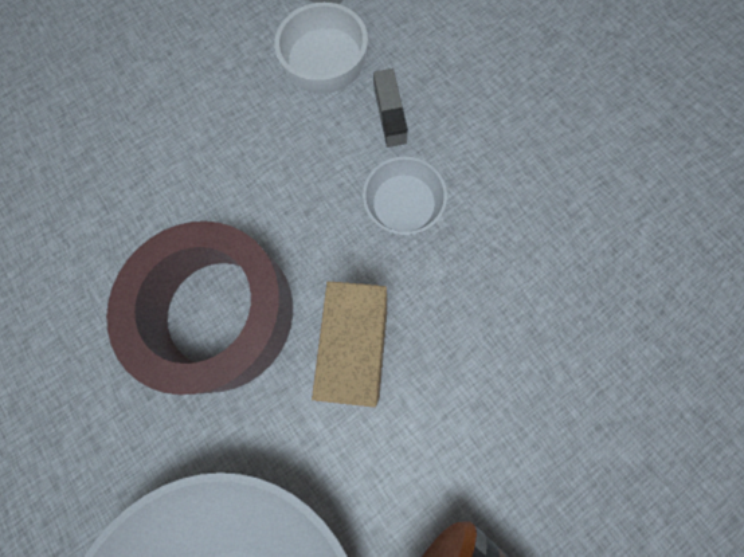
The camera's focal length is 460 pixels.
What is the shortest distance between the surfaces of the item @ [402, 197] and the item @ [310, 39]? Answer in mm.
83 mm.
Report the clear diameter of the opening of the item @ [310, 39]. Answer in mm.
70 mm.
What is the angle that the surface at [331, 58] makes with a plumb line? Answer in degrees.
90°.
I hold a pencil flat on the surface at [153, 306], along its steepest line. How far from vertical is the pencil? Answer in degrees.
0°.
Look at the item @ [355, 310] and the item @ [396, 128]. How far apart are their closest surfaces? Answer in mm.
134 mm.
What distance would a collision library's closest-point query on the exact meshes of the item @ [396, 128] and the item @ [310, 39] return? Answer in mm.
15 mm.
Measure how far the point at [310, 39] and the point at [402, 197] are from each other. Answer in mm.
172 mm.
